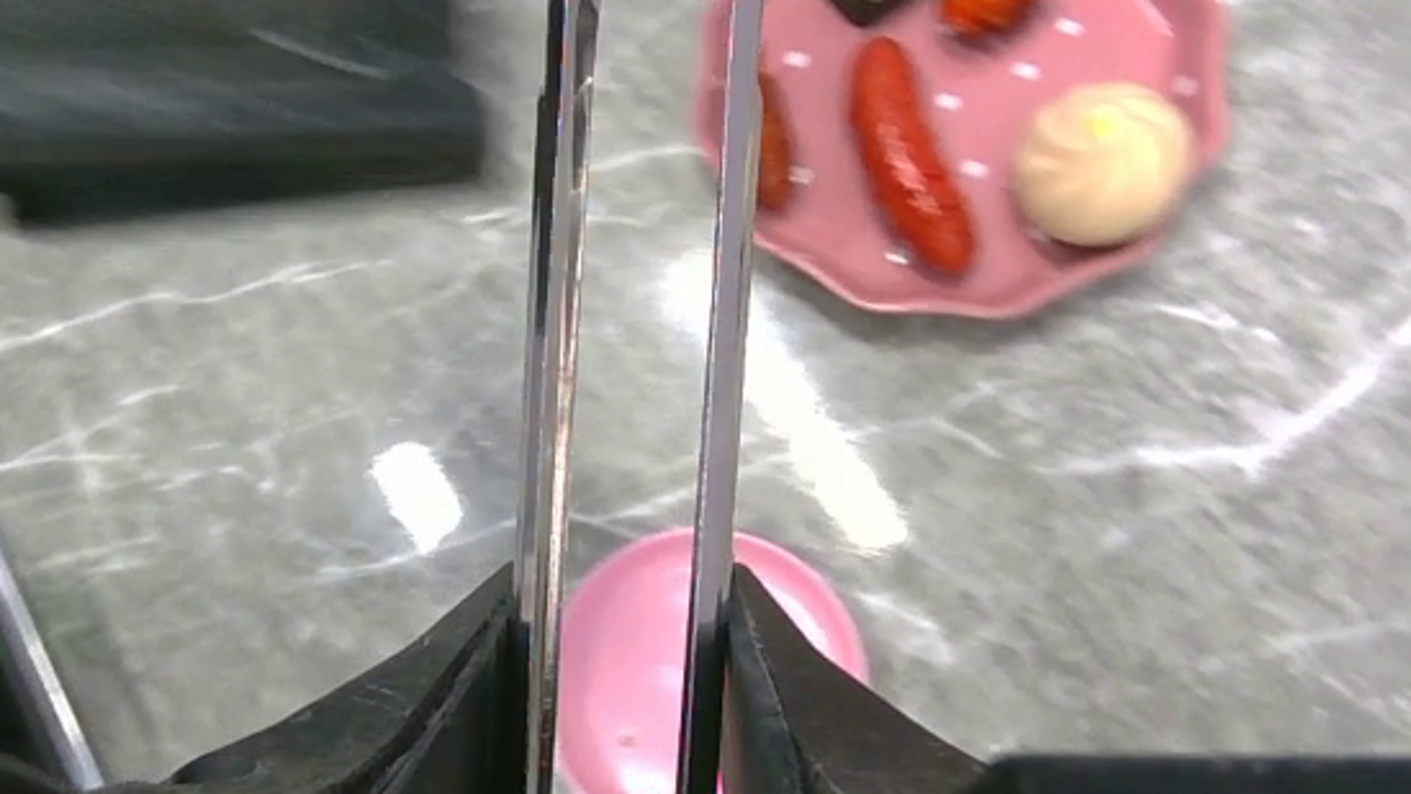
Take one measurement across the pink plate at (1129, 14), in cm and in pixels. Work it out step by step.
Actual span ≈ 16.6 cm
Opposite edges: (774, 75), (1224, 91)
Span in pixels = √((1224 - 774)² + (91 - 75)²) = 450 px
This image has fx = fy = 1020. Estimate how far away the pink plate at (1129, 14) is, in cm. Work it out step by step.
Depth = focal length · actual span / span in pixels = 1020 · 16.6 / 450 = 37.6 cm
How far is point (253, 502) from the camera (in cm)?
42.5
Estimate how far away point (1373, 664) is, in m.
0.34
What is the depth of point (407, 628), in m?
0.40
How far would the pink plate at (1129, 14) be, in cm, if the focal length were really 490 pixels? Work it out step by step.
Depth = focal length · actual span / span in pixels = 490 · 16.6 / 450 = 18.1 cm
